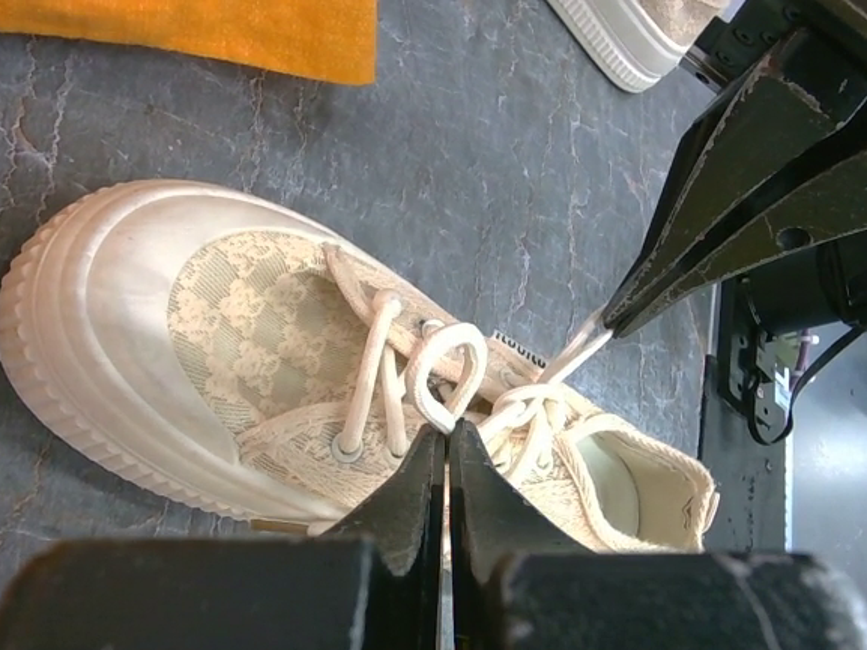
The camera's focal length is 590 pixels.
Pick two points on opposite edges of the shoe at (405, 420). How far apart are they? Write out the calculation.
True size ~ 23.0 cm
Edges: (9, 271), (702, 532)
Apparent size = sqrt((702 - 9)**2 + (532 - 271)**2) = 741 px
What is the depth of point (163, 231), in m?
0.150
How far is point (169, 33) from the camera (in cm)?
18.9
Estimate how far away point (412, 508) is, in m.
0.091
